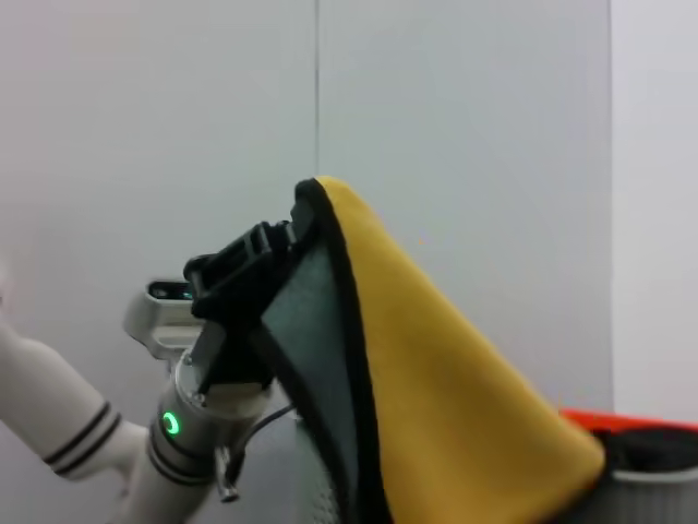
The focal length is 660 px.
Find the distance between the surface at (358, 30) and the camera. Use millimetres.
793 millimetres
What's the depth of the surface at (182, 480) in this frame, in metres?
0.501 metres
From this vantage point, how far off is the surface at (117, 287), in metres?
0.730 metres
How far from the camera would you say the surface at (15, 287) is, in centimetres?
71.1 centimetres
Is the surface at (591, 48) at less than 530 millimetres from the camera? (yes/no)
no
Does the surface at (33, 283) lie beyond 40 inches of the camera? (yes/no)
no
